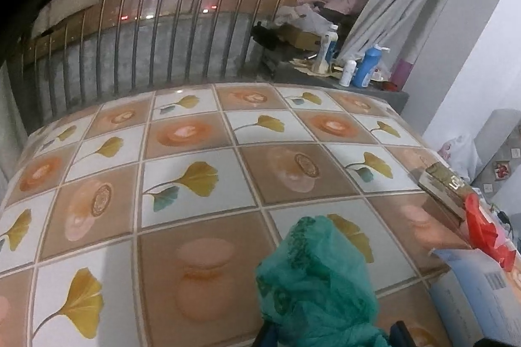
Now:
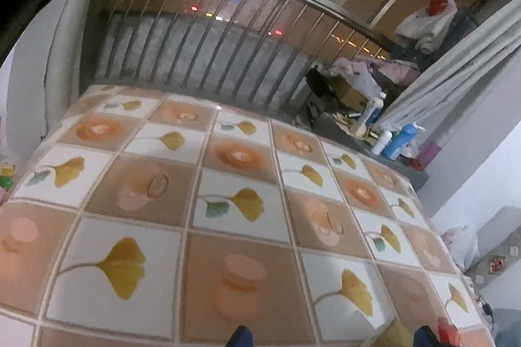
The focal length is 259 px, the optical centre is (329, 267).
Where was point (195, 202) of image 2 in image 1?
[141, 200]
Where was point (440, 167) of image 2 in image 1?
[417, 83]
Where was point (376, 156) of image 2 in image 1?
[345, 87]
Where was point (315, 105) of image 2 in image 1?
[271, 58]
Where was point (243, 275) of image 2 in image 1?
[206, 262]
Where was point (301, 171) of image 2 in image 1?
[257, 123]
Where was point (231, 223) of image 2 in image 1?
[183, 207]
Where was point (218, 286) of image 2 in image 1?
[179, 286]
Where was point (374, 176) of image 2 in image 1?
[344, 104]
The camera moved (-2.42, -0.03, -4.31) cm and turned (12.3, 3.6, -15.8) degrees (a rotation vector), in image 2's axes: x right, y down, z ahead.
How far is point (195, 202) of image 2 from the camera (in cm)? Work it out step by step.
In image 1: (141, 200)
Lens distortion: too large to triangulate
Estimated depth ≈ 21.1 cm
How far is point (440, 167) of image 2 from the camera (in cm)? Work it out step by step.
In image 1: (417, 83)
Lens distortion: too large to triangulate
Estimated depth ≈ 127.6 cm
